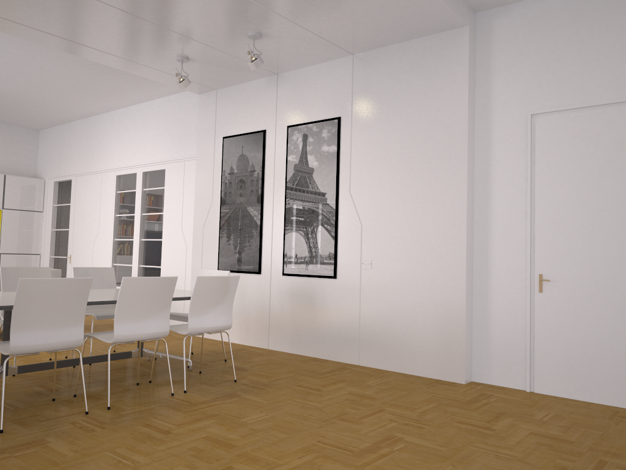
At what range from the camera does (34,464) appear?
2.79m

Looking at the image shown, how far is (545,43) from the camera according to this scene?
4.81m

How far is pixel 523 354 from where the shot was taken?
4750 mm

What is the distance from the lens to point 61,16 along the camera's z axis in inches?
204

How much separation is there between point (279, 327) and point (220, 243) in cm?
144

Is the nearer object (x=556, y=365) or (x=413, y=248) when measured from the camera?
(x=556, y=365)

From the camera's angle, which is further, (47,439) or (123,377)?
(123,377)

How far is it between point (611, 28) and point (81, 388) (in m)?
5.24

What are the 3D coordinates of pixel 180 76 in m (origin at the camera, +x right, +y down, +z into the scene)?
(-1.50, -1.65, 6.11)

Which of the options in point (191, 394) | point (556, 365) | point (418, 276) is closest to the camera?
point (191, 394)

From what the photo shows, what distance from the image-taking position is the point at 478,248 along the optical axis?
507cm

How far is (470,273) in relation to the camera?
5.03 meters

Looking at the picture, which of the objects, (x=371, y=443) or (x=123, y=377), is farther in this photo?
(x=123, y=377)

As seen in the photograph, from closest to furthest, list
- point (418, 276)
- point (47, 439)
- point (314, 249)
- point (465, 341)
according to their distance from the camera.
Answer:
1. point (47, 439)
2. point (465, 341)
3. point (418, 276)
4. point (314, 249)

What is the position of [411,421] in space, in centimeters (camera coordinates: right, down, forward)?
(67, 136, 371)

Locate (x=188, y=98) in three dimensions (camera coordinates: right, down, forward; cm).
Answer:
(-183, -184, 799)

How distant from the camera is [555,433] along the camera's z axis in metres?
3.55

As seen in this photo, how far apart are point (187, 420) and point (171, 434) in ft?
0.92

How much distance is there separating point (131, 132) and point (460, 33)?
18.9ft

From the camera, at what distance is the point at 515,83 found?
4.95 meters

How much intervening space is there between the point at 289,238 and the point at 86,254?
492 cm

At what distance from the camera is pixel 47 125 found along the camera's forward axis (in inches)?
415

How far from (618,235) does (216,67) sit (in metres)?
4.62
